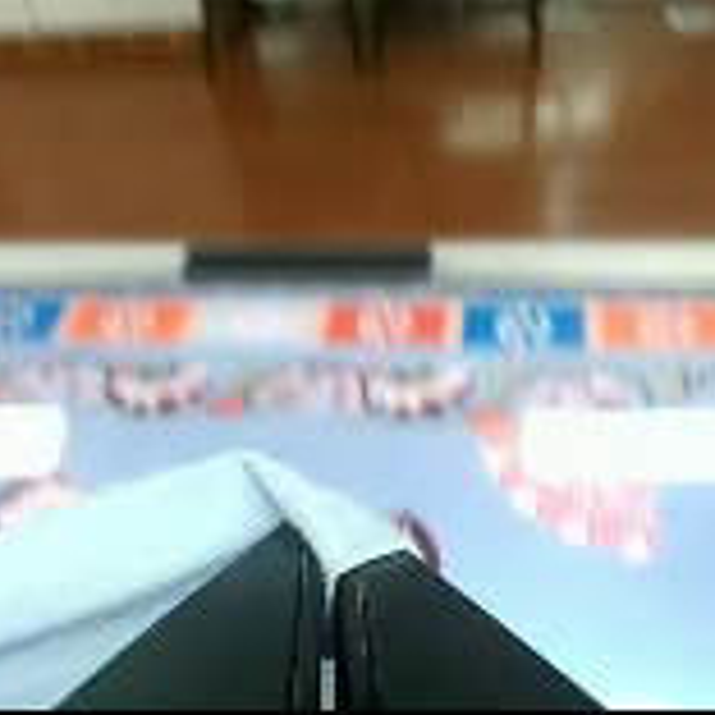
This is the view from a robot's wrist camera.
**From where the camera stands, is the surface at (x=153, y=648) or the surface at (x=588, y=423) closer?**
the surface at (x=153, y=648)

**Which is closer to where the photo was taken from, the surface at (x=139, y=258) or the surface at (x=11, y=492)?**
the surface at (x=11, y=492)

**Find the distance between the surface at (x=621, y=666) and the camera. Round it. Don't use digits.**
eighty-three centimetres

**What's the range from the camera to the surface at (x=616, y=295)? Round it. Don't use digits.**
one hundred nineteen centimetres

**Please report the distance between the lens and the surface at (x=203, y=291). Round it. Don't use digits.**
one hundred twenty-five centimetres

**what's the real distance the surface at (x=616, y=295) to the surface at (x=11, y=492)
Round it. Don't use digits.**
sixty-eight centimetres

